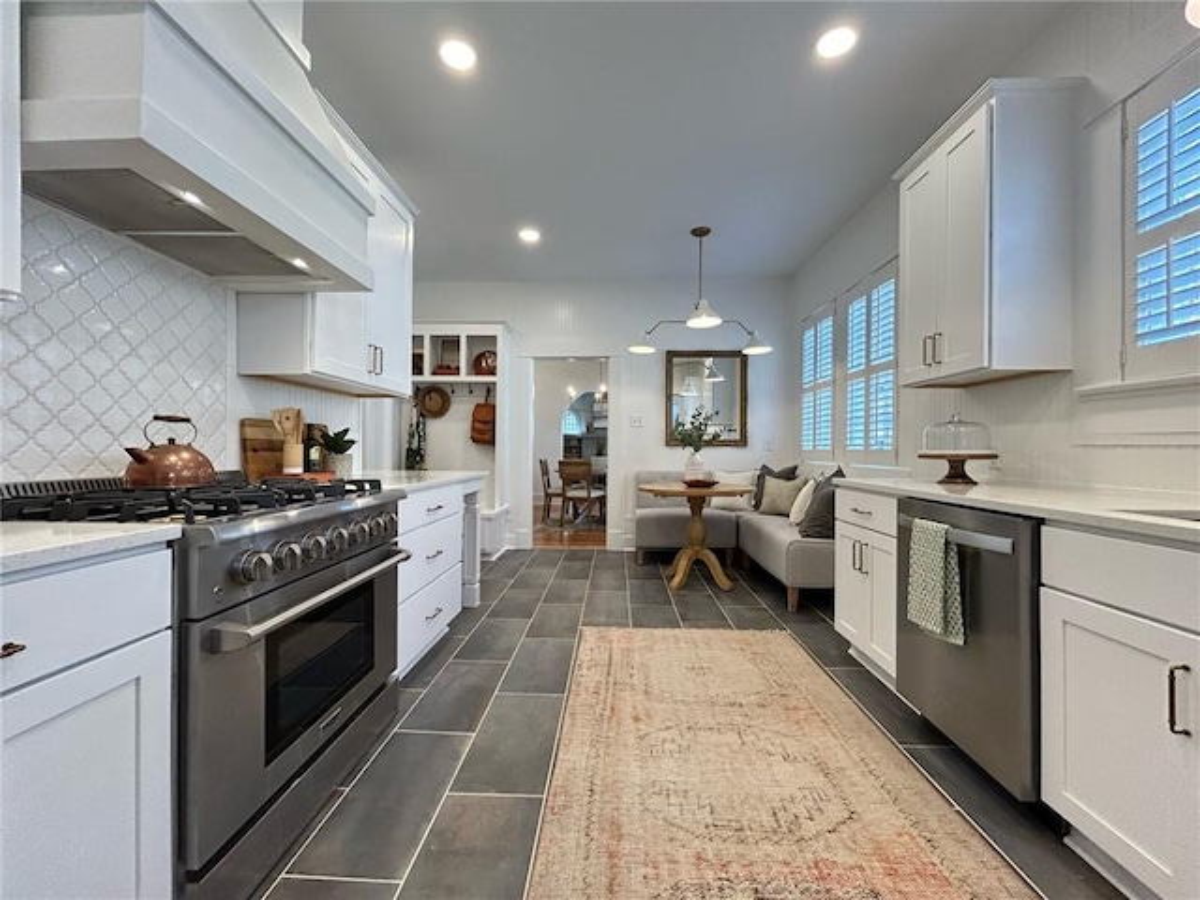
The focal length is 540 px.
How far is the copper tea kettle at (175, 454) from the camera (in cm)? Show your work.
Edges: (123, 476), (216, 476)
Physical size: about 27.2 cm
Size in pixels = 216 - 123 = 93 px
Depth = focal length * physical size / size in pixels = 540 * 27.2 / 93 = 157.9 cm
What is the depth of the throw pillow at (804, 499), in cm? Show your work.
Edges: (812, 478), (791, 525)
Physical size: about 39.7 cm
Size in pixels = sqrt((812 - 791)^2 + (525 - 478)^2) = 51 px
Depth = focal length * physical size / size in pixels = 540 * 39.7 / 51 = 420.4 cm
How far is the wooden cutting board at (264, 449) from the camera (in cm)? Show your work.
Edges: (260, 417), (263, 480)
Physical size: about 26.6 cm
Size in pixels = sqrt((263 - 260)^2 + (480 - 417)^2) = 63 px
Depth = focal length * physical size / size in pixels = 540 * 26.6 / 63 = 228.0 cm
